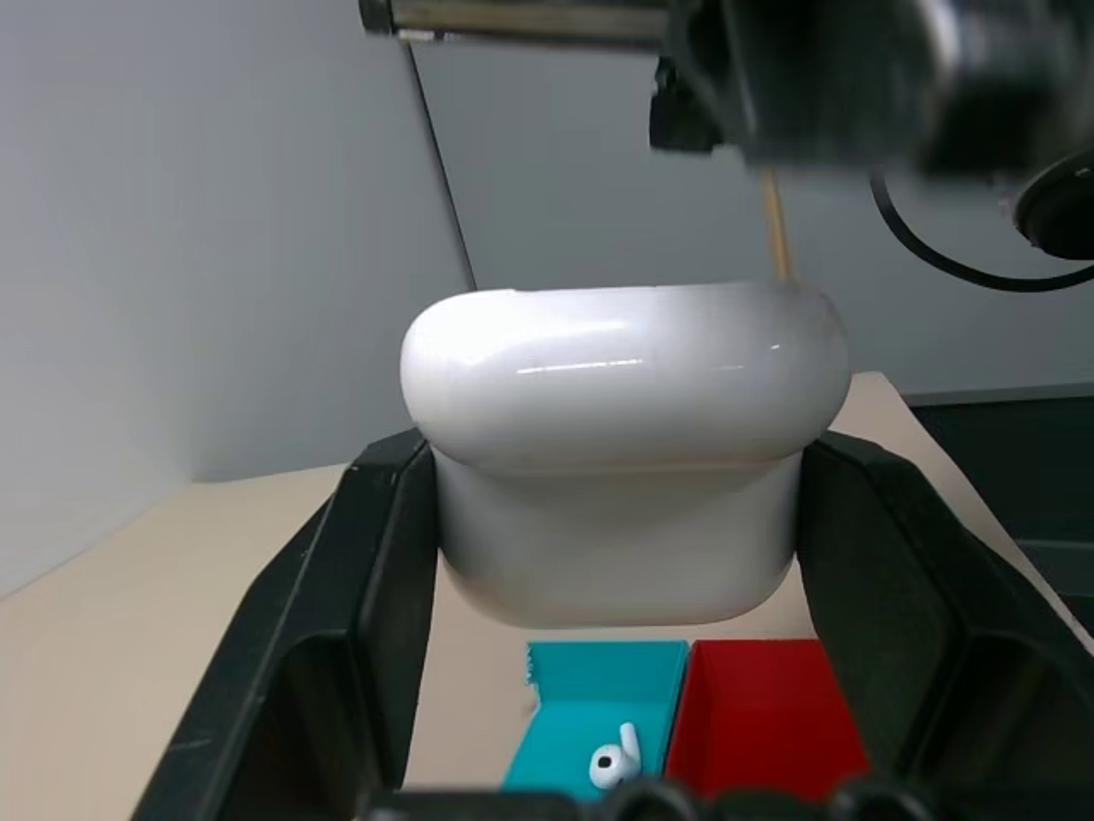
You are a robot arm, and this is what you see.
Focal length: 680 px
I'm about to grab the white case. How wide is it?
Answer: 45 mm.
